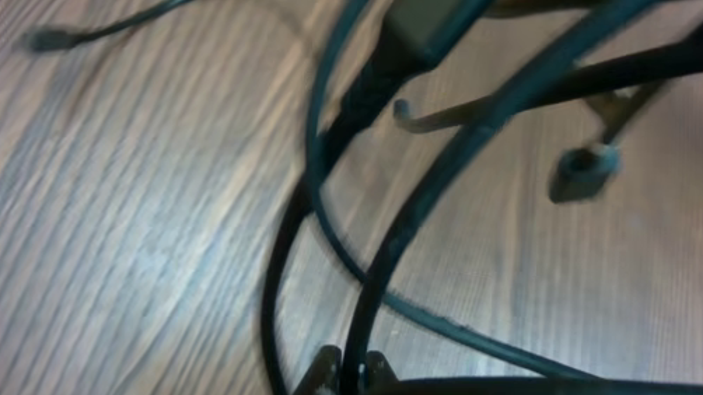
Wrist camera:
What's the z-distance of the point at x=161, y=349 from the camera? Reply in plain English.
Close to 21.3 cm.
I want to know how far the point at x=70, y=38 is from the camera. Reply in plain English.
Around 24.7 cm.
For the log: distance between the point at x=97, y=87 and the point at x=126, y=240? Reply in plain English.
Best guess: 8.5 cm.
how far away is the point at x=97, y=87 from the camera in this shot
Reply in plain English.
24.2 cm from the camera.
